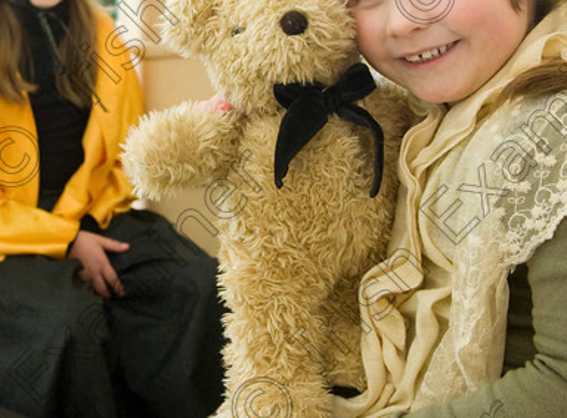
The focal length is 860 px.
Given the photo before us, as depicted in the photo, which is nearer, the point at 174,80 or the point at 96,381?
the point at 96,381

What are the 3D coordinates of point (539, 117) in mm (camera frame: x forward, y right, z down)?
(691, 202, -73)

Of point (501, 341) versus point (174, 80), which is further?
point (174, 80)

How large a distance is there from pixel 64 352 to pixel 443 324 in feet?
2.19

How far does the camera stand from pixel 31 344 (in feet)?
4.10

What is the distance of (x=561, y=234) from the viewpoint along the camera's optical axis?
667 millimetres

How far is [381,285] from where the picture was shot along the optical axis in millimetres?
773

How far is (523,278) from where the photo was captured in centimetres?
74

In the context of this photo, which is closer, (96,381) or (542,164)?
(542,164)

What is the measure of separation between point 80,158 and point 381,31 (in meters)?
0.85

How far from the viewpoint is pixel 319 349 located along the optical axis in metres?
0.80

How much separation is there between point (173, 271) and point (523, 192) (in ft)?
2.71

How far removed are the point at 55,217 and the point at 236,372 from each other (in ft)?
2.21

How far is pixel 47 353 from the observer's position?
48.8 inches

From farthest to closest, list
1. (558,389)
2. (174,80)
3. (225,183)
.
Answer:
(174,80) → (225,183) → (558,389)

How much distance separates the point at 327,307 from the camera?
2.69 ft

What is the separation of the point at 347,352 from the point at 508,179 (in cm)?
24

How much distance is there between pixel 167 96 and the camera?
164 cm

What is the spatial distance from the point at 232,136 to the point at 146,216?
722 mm

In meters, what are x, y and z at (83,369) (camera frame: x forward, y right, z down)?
(1.26, -0.29, 0.23)

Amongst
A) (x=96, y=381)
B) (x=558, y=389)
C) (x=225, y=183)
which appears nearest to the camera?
(x=558, y=389)

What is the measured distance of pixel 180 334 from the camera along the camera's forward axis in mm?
1379

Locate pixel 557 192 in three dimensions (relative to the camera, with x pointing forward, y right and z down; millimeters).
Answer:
(665, 205, -13)
